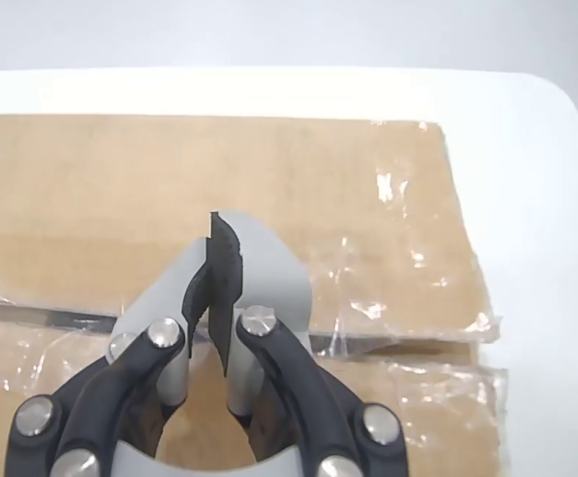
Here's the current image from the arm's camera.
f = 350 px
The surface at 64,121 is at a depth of 181 mm.
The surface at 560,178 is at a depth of 407 mm.
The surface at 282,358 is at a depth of 79 mm.
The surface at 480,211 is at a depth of 379 mm.
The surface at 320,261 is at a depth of 163 mm.
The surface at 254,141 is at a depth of 187 mm.
